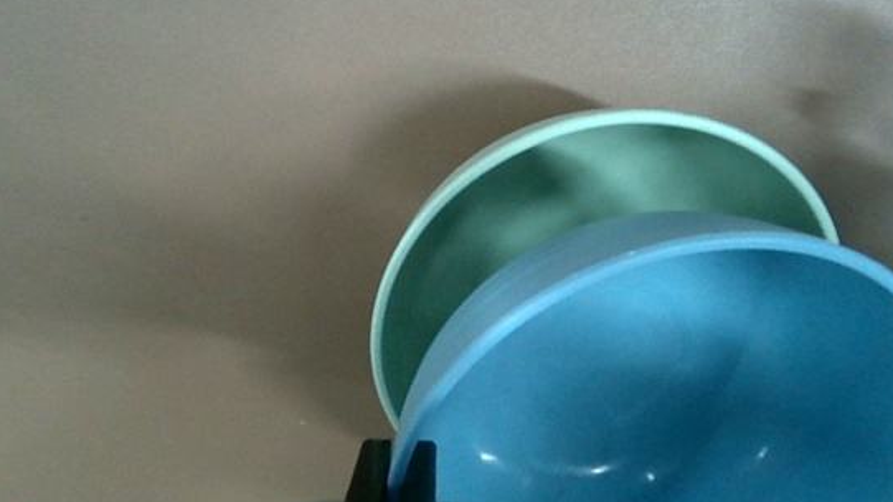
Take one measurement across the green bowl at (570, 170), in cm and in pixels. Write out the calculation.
Physical size ≈ 10.4 cm
Opposite edges: (374, 312), (768, 147)
Size in pixels = √((768 − 374)² + (312 − 147)²) = 427 px
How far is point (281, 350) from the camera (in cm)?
24.0
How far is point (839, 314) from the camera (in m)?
0.155
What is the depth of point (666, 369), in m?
0.190
